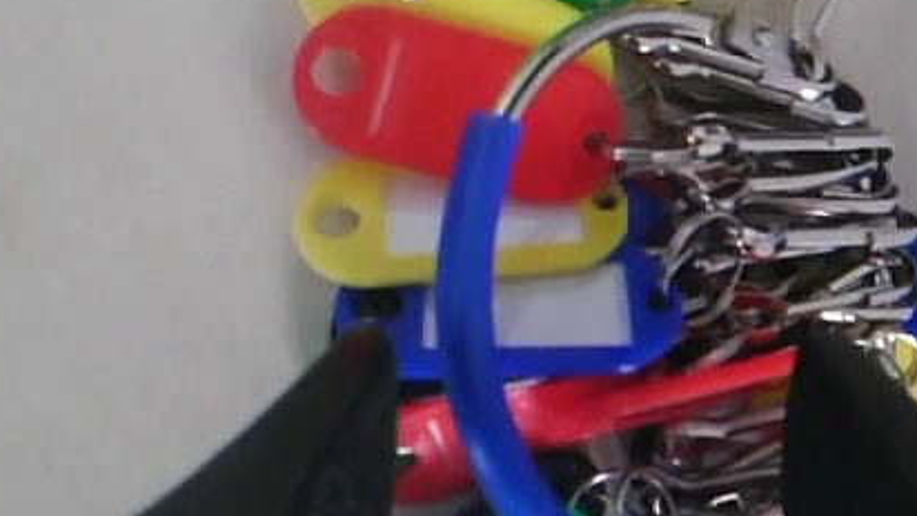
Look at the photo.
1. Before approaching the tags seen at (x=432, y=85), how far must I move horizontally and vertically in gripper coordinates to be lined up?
0.9 inches left and 0.9 inches up.
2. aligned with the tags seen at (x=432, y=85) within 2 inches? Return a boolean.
True
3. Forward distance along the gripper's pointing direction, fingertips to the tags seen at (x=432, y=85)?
1.8 inches.
